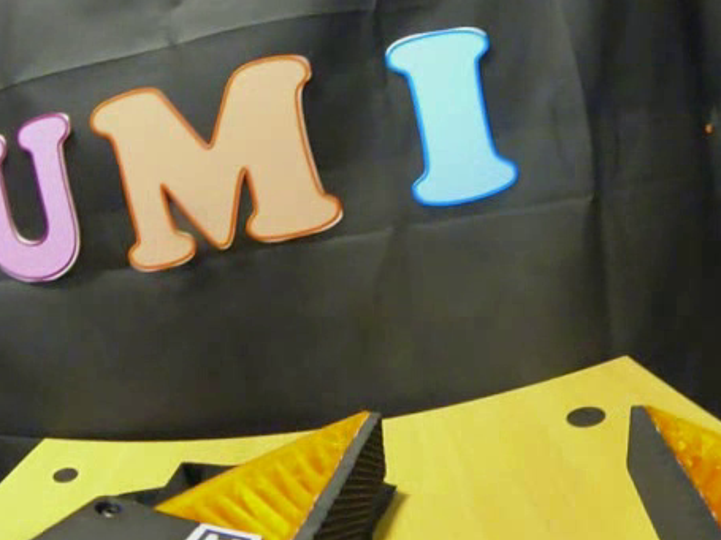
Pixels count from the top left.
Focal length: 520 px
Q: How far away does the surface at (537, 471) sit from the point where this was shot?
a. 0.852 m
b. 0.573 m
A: b. 0.573 m
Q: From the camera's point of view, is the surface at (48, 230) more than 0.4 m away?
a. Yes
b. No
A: a. Yes
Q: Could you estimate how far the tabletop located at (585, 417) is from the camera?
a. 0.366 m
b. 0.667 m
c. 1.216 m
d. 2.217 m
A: b. 0.667 m
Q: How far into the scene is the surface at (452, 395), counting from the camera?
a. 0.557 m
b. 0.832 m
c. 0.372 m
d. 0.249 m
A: b. 0.832 m
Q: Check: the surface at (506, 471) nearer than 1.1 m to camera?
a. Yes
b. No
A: a. Yes
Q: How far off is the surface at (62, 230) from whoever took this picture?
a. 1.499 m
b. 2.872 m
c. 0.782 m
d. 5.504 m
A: c. 0.782 m
